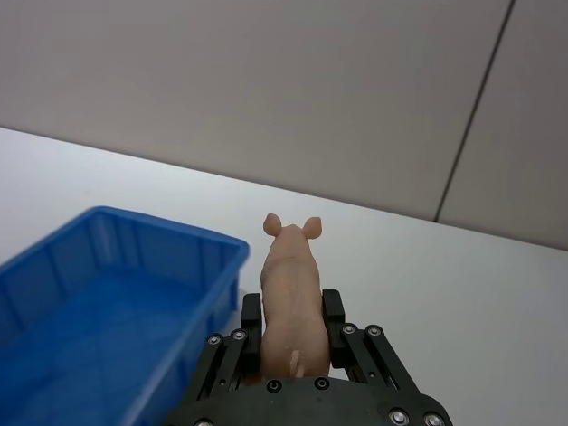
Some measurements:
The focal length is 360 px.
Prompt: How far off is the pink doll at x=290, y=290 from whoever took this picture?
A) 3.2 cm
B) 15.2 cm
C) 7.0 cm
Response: B)

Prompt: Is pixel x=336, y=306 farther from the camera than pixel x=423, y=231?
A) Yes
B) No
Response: B)

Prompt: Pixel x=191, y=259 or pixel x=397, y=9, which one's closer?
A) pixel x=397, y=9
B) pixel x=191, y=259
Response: B)

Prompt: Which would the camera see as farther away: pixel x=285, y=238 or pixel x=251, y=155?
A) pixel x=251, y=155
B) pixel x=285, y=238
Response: A)

